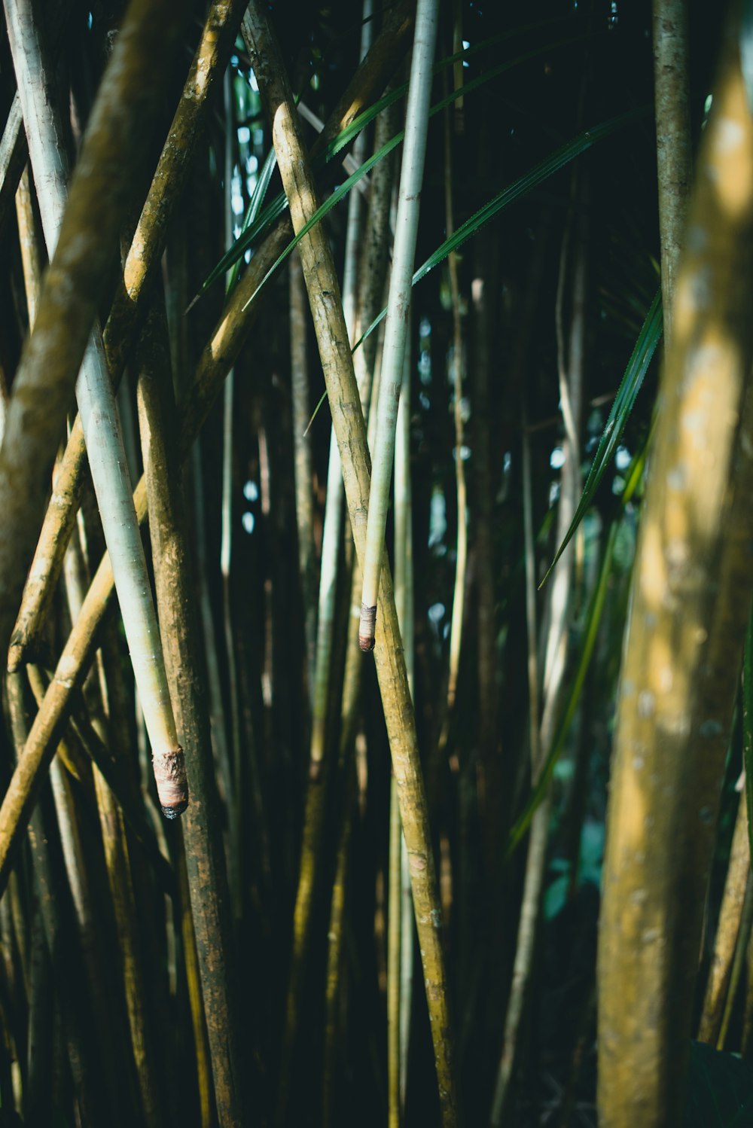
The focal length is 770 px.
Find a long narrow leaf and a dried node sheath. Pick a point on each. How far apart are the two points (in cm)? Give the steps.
Long narrow leaf: pixel (584, 656), depth ≈ 90.3 cm
Dried node sheath: pixel (170, 781), depth ≈ 58.1 cm
Gap across the image ≈ 40.2 cm
Depth gap = 90.3 − 58.1 = 32.2 cm
Straight-line distance = √(gap across the image² + depth gap²) = √(40.2² + 32.2²) = 51.5 cm
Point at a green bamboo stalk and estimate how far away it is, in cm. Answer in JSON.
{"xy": [354, 492], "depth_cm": 64.4}
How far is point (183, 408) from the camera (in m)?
0.758
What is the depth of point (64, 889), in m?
0.951
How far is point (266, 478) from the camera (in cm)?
125.0
